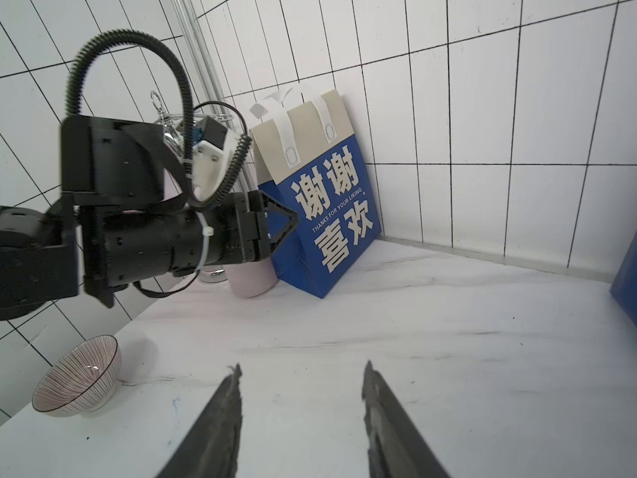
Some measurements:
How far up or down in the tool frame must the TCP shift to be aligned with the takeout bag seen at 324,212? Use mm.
113 millimetres down
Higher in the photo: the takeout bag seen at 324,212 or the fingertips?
the takeout bag seen at 324,212
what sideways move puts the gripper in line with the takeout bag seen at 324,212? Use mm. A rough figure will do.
34 millimetres right
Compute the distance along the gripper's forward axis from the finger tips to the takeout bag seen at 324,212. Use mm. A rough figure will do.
roughly 368 millimetres
